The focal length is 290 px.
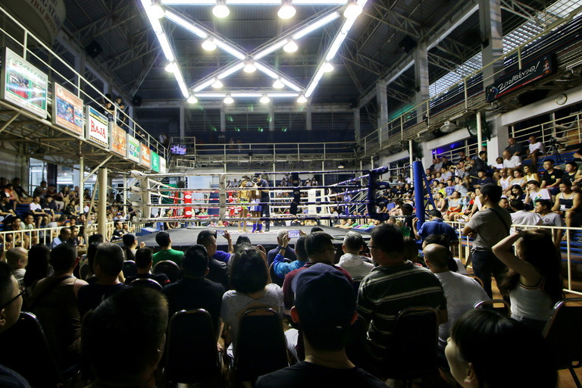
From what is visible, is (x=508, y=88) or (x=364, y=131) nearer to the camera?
(x=508, y=88)

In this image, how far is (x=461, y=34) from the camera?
1384cm

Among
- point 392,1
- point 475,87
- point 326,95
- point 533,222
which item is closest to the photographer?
point 533,222

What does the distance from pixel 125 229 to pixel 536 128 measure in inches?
583

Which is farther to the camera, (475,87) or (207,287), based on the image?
(475,87)

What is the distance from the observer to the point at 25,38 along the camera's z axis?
579 centimetres

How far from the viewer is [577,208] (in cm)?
550

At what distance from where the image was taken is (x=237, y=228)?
363 inches

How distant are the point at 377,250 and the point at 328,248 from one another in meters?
0.52

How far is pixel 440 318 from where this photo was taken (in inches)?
75.9

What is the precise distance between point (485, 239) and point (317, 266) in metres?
2.87

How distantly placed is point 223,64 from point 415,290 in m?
19.0

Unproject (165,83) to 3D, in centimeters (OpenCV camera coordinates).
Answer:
(-834, -733, 1939)

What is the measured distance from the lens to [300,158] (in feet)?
62.3

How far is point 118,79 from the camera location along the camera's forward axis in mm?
17094

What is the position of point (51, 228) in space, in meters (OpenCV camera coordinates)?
(-4.89, 0.71, 5.97)

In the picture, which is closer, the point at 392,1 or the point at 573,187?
the point at 573,187

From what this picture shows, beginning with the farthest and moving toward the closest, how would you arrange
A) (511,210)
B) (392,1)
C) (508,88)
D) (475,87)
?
(392,1) → (475,87) → (508,88) → (511,210)

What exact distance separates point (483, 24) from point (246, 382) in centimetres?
1338

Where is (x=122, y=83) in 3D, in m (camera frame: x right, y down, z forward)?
(-10.13, -6.63, 17.53)

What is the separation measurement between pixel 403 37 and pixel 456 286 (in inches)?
627

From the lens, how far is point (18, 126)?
22.6 feet

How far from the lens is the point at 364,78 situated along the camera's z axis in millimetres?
19016
